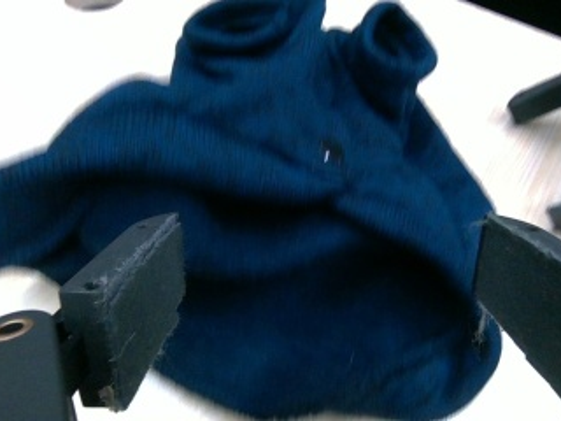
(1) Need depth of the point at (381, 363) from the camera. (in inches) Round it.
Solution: It's about 6 in away.
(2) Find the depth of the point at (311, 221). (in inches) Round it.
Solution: Approximately 7 in.
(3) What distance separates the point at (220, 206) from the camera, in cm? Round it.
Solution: Around 17 cm.
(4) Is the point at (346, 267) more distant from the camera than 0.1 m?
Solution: Yep.
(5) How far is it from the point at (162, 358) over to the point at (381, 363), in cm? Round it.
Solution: roughly 9 cm
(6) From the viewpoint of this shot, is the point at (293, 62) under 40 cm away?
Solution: Yep.
